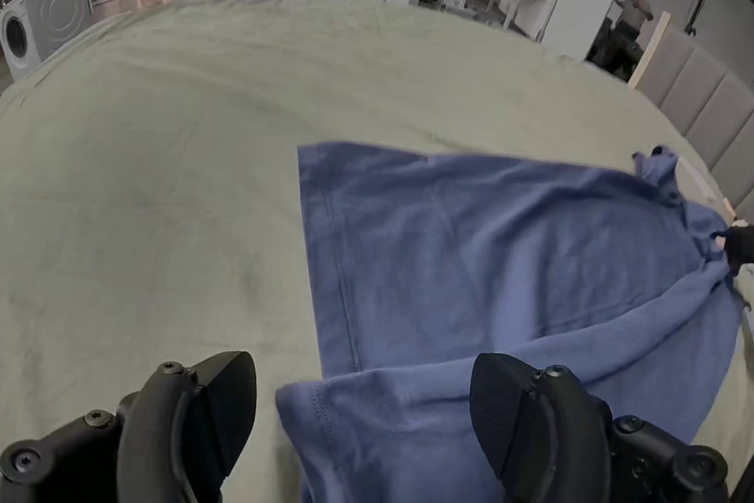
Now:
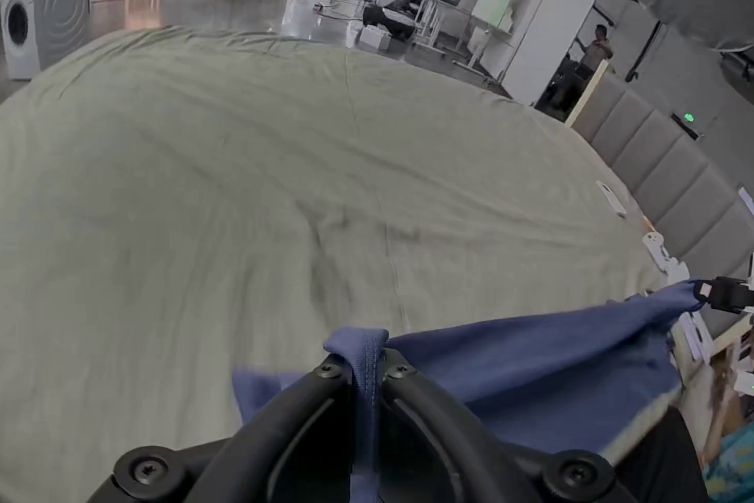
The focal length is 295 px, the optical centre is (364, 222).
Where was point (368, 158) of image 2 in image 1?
[433, 135]
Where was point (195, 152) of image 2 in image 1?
[143, 154]
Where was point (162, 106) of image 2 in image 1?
[119, 92]
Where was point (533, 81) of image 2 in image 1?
[575, 40]
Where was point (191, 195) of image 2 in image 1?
[123, 238]
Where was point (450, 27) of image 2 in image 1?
out of view
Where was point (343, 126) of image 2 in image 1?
[386, 87]
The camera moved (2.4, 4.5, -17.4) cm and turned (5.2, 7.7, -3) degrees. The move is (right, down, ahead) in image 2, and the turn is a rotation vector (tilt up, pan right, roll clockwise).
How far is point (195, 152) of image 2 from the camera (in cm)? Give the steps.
In image 1: (143, 154)
Lens distortion: too large to triangulate
Depth ≈ 34.5 cm
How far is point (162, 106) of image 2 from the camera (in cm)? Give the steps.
In image 1: (119, 92)
Lens distortion: too large to triangulate
Depth ≈ 39.5 cm
